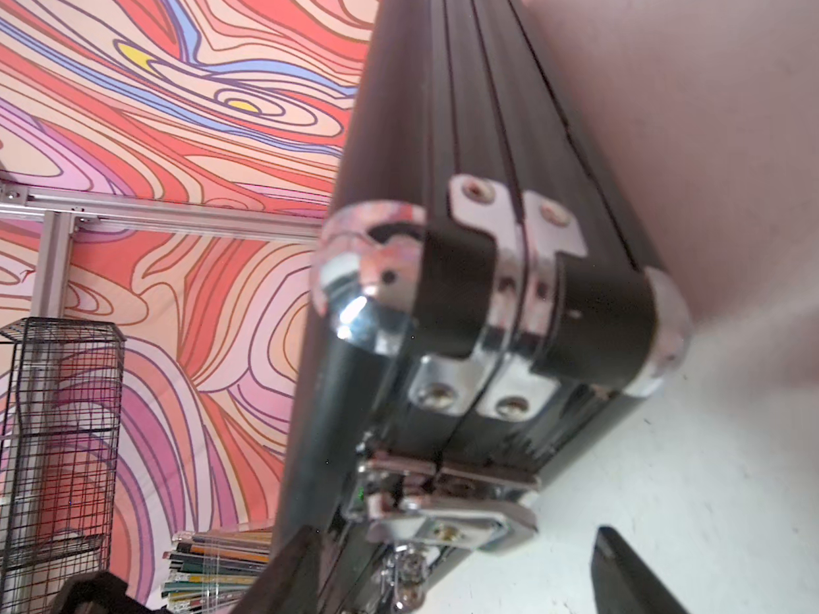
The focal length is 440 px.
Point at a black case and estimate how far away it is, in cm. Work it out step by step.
Position in the image: (498, 321)
Endpoints: (317, 249), (686, 345)
Size in the image = sqrt((686 - 317)^2 + (345 - 249)^2) = 381 px
Real size: about 6.7 cm
Depth = focal length * real size / size in the image = 440 * 6.7 / 381 = 7.7 cm
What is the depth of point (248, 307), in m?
0.745
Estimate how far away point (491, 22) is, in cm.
15.6
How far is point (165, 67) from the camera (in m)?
0.481
